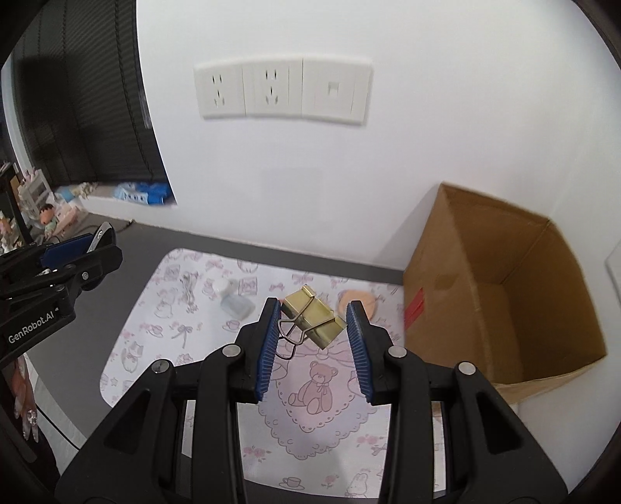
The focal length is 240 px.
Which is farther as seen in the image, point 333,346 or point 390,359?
point 333,346

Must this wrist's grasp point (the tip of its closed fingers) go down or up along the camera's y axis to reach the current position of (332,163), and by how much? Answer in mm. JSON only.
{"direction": "up", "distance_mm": 158}

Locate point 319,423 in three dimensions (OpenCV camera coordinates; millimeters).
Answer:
(11, 260, 276)

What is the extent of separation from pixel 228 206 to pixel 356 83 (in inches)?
12.84

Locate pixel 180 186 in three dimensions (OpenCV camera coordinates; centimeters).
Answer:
(-27.4, -12.2, 43.3)

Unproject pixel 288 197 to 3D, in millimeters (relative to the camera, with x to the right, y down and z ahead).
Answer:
(-40, -83, 406)

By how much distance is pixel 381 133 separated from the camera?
0.290 m

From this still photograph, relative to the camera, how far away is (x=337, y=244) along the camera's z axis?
0.466 m

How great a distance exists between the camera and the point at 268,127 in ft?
1.036

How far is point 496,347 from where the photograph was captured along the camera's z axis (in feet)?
1.058

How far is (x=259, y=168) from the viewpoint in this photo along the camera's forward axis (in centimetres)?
37.4

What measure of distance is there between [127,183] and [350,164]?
1.947 ft

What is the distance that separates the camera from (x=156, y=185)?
0.484 m

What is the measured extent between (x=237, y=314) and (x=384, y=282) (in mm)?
286

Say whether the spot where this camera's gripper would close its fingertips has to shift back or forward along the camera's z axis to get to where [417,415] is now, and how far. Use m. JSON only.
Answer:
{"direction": "back", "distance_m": 0.084}

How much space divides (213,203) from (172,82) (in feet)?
0.836

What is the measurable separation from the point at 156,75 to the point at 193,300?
420mm

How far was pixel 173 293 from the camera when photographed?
0.418 meters

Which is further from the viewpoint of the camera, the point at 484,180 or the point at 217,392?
the point at 484,180

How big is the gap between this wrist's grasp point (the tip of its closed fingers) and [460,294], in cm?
17.0

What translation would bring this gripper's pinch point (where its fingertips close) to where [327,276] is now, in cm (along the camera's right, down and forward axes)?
(2.9, 2.5, 33.3)

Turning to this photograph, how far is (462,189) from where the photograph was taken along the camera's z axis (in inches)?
12.16

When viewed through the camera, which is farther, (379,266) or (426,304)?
(379,266)

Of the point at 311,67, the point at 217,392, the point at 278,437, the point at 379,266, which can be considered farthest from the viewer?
the point at 379,266

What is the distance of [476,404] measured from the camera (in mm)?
44

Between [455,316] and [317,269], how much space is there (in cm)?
29.9

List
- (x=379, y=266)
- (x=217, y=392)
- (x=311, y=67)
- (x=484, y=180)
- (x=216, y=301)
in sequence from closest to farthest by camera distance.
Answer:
(x=217, y=392), (x=311, y=67), (x=484, y=180), (x=216, y=301), (x=379, y=266)
